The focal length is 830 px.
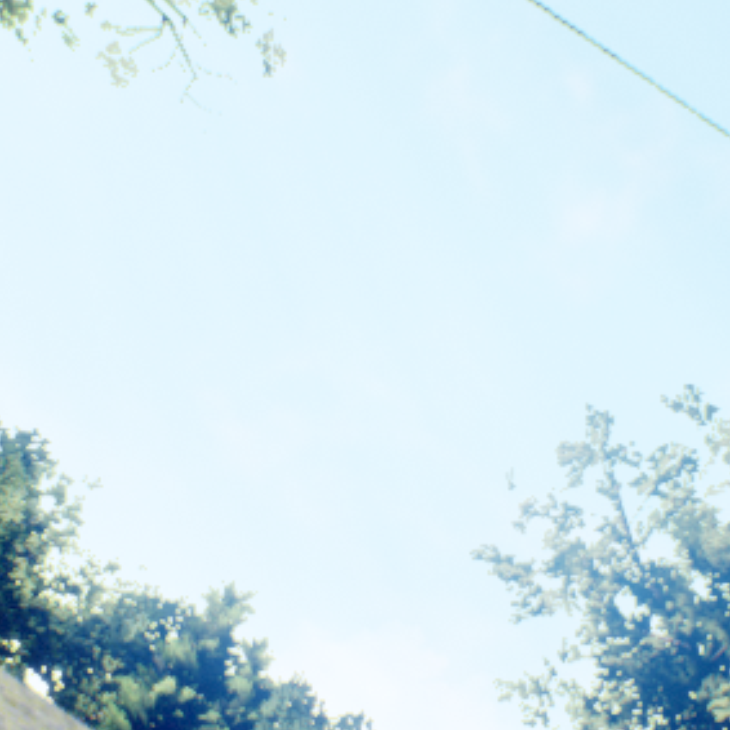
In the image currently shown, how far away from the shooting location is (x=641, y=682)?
76.9 feet

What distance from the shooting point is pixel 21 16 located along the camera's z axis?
70.4 ft

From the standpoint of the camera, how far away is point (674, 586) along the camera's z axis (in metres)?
24.0

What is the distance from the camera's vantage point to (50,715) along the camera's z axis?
24717mm

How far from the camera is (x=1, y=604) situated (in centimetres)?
7767

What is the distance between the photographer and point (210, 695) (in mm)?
62092

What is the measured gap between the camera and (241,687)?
226 ft

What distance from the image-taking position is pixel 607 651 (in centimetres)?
2735

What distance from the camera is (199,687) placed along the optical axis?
63.5 m
